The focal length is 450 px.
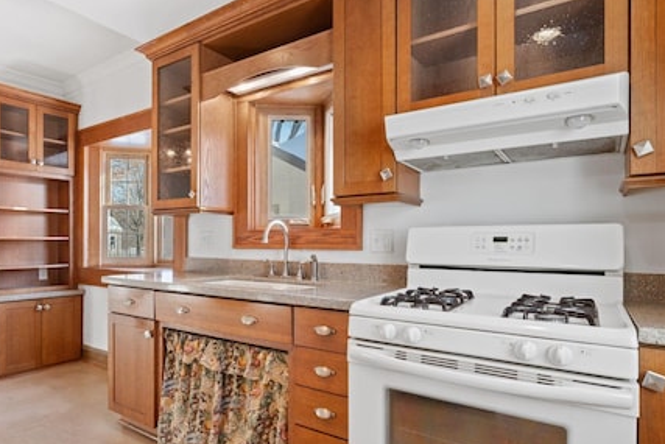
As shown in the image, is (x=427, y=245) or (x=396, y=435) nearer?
(x=396, y=435)

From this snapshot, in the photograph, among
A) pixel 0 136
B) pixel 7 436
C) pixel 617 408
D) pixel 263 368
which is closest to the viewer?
pixel 617 408

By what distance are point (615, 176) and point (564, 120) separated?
439 mm

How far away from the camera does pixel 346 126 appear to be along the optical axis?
218 cm

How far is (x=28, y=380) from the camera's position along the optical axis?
3522 mm

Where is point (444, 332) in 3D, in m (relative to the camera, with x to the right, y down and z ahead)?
(0.35, 0.36, 1.45)

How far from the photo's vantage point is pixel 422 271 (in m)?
2.14

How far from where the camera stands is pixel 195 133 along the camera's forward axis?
2.77 m

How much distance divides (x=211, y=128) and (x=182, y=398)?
1.65 m

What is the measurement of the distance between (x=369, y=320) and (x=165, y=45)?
2340mm

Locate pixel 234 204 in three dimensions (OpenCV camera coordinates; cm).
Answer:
(-68, -11, 297)

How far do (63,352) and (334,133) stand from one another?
11.9 ft

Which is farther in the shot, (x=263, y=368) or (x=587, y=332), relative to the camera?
(x=263, y=368)

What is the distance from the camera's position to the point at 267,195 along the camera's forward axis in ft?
9.76

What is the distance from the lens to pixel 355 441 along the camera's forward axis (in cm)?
164

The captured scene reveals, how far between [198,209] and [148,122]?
56.8 inches

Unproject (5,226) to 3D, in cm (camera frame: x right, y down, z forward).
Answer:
(-315, 4, 395)

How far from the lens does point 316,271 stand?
2.57 m

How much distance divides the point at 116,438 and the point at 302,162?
2.06 m

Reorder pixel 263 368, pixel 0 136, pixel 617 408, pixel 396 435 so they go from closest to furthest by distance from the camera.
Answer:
pixel 617 408
pixel 396 435
pixel 263 368
pixel 0 136

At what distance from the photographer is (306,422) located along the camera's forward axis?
188 cm

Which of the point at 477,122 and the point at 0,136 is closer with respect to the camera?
the point at 477,122

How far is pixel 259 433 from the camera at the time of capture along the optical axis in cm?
201
